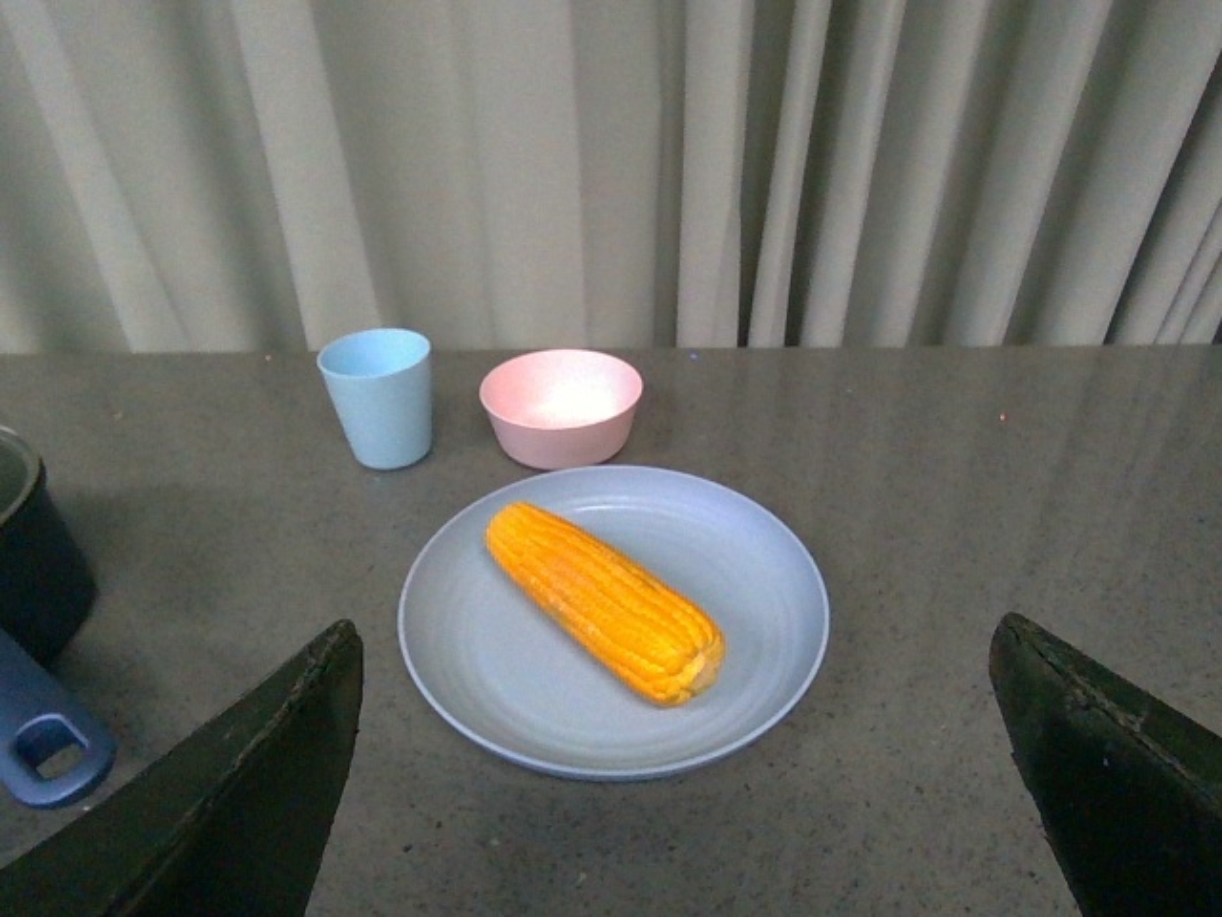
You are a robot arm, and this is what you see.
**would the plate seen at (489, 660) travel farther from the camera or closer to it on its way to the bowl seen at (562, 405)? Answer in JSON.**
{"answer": "farther"}

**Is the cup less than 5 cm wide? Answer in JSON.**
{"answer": false}

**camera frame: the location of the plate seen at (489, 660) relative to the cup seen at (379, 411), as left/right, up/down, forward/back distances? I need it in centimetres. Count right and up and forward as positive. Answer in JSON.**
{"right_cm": 9.5, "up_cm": -13.6, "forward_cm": -12.5}

